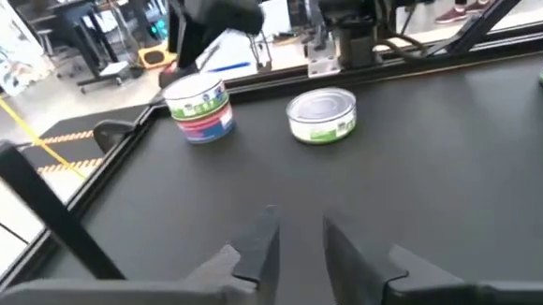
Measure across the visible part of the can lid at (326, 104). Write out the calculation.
Physical size: about 8.5 cm
Edges: (286, 109), (355, 101)
Size in the image = sqrt((355 - 286)^2 + (109 - 101)^2) = 69 px
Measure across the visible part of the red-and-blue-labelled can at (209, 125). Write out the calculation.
Physical size: about 7.2 cm
Edges: (185, 134), (232, 117)
Size in the image = sqrt((232 - 185)^2 + (134 - 117)^2) = 50 px
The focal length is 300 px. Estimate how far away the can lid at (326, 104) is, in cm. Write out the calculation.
Depth = focal length * physical size / size in the image = 300 * 8.5 / 69 = 37.0 cm
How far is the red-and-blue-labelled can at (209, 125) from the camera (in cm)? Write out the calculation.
Depth = focal length * physical size / size in the image = 300 * 7.2 / 50 = 43.2 cm
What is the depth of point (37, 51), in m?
4.033
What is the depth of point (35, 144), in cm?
283.4
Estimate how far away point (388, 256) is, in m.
0.068
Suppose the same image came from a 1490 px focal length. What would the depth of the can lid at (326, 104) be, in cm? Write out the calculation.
Depth = focal length * physical size / size in the image = 1490 * 8.5 / 69 = 183.6 cm
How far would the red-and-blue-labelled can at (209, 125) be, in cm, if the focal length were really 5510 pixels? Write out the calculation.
Depth = focal length * physical size / size in the image = 5510 * 7.2 / 50 = 793.4 cm
